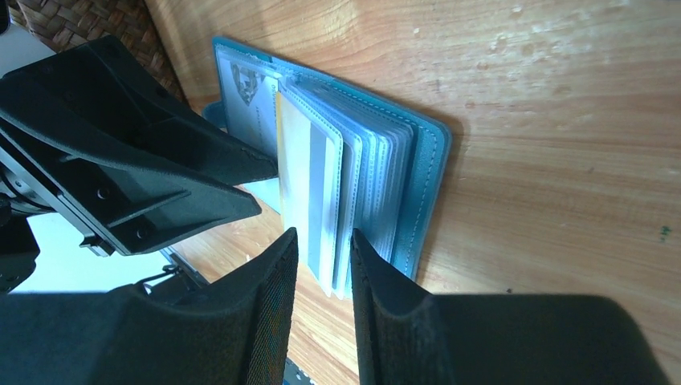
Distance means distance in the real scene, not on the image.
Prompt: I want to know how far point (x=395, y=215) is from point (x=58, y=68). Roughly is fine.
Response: ~18 centimetres.

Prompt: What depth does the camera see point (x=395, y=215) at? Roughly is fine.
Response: ~14 centimetres.

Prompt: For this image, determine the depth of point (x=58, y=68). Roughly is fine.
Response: ~17 centimetres.

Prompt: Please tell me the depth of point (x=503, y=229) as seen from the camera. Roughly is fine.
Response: ~11 centimetres.

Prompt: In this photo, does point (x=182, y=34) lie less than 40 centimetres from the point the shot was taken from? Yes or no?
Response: Yes.

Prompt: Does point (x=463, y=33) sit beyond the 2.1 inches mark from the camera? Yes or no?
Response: Yes.

